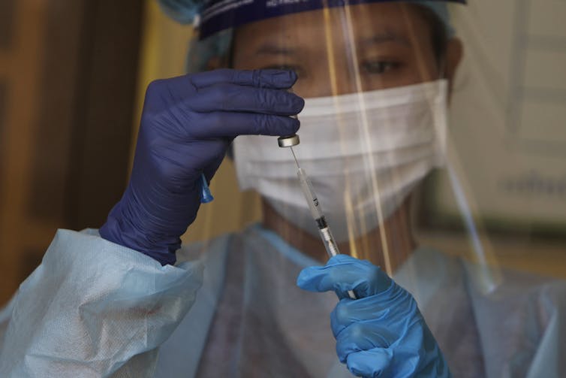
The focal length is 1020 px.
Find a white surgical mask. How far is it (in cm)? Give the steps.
Pixel: (351, 156)
Edges: (243, 189), (446, 120)
Apparent size = sqrt((446 - 243)^2 + (189 - 120)^2) = 214 px
Actual size: about 15.3 cm
Depth = focal length * actual size / apparent size = 1020 * 15.3 / 214 = 72.9 cm
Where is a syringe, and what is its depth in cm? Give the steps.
Pixel: (312, 202)
Edges: (287, 137), (353, 298)
Apparent size = sqrt((353 - 287)^2 + (298 - 137)^2) = 174 px
Actual size: about 11.3 cm
Depth = focal length * actual size / apparent size = 1020 * 11.3 / 174 = 66.2 cm
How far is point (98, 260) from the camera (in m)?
0.68
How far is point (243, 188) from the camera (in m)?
0.76
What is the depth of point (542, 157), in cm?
82.4
